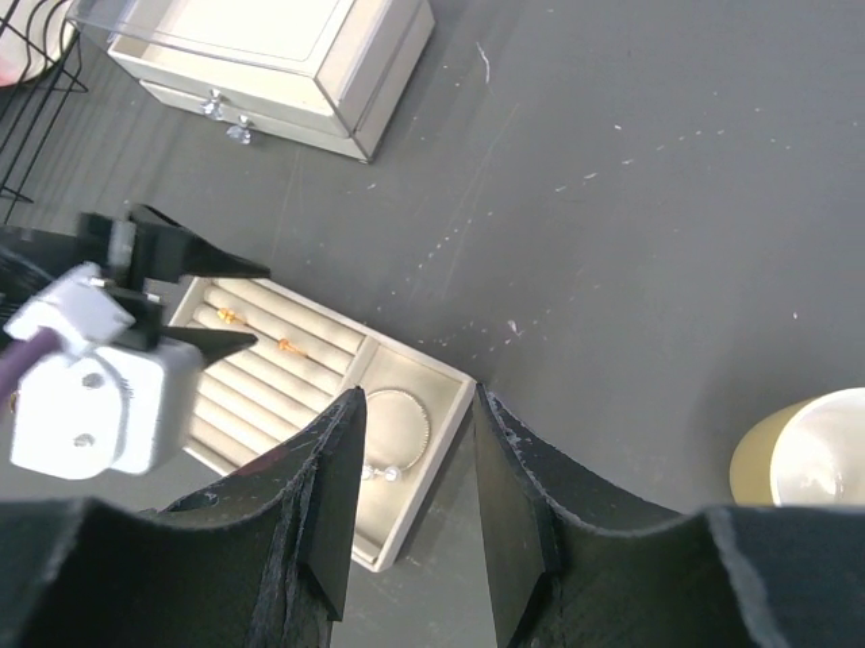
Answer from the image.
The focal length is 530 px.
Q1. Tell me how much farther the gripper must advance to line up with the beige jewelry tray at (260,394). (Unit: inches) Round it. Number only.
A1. 5

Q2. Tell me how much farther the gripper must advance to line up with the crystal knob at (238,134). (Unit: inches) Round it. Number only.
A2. 13

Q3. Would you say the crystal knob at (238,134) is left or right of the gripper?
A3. left

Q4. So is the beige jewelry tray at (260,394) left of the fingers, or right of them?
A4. left

